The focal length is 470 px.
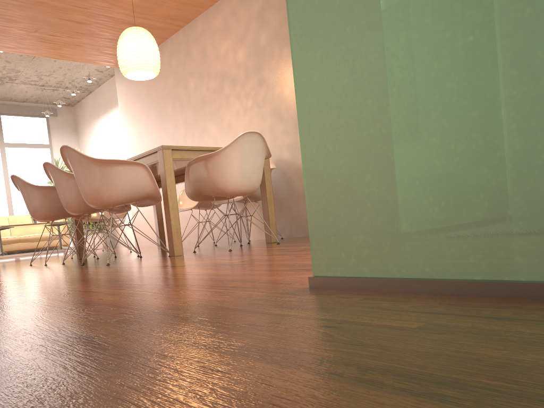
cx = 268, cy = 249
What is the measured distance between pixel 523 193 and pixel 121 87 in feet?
25.4

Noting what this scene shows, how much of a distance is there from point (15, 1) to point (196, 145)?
2.45 m

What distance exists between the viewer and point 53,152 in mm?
10792

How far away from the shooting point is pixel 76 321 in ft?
3.36

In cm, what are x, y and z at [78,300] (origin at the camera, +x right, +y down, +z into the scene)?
(-56, 15, 139)

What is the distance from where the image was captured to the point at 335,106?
3.46ft

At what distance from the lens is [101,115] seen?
9.98 m

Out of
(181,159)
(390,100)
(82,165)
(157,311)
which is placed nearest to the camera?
(390,100)

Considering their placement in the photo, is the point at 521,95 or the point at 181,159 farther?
the point at 181,159

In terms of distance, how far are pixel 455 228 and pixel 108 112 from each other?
9.94 meters

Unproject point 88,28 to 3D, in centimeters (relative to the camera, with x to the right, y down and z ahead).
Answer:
(-222, -273, 579)

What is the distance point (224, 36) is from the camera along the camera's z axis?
5.43 metres

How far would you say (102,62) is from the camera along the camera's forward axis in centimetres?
696

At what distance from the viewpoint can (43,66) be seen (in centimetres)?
845

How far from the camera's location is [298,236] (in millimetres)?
4894

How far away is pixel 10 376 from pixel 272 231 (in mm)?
3155

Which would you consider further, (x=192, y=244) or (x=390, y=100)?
(x=192, y=244)

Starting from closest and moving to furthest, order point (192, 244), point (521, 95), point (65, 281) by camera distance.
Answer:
point (521, 95) < point (65, 281) < point (192, 244)

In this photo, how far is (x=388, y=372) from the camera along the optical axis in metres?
0.50

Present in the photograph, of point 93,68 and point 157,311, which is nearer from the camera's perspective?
point 157,311

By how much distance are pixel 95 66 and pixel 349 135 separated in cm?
893

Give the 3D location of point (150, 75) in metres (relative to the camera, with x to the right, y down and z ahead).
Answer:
(-1.22, -1.80, 4.84)

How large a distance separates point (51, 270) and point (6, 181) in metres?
8.18
